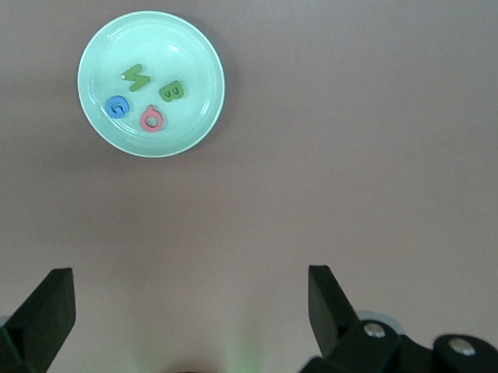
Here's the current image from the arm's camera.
Measure the sideways offset of the blue letter @ (120, 108) from the jaws. 12.2 cm left
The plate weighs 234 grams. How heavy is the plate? The plate weighs 234 grams.
Need to align with the pink letter @ (153, 119): what's my horizontal and vertical correction? 7.7 cm left; 2.6 cm up
In the camera's picture, would you move the gripper up or down to point at the blue letter @ (120, 108)? up
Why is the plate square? It isn't square; it's round.
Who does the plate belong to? I can't tell from the photo.
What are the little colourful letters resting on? A plate.
